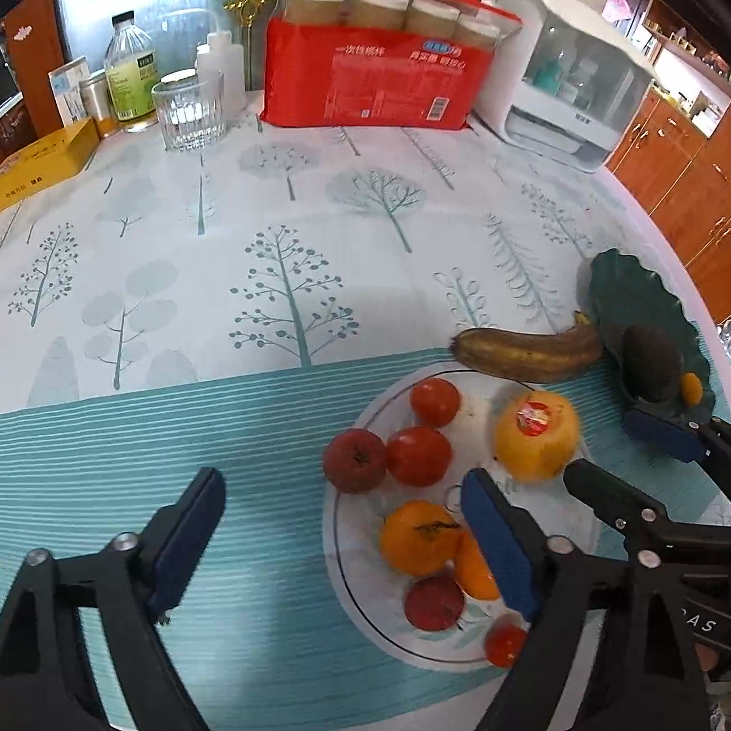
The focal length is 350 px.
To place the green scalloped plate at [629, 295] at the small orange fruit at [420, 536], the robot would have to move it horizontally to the left in the image.
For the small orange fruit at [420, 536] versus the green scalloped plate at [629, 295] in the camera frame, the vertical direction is down.
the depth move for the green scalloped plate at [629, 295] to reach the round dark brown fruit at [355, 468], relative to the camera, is closer
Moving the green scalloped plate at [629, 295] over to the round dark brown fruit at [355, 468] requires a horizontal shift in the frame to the left.
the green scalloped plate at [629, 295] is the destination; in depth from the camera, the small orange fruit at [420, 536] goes farther
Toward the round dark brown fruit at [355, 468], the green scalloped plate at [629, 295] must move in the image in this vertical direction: down.
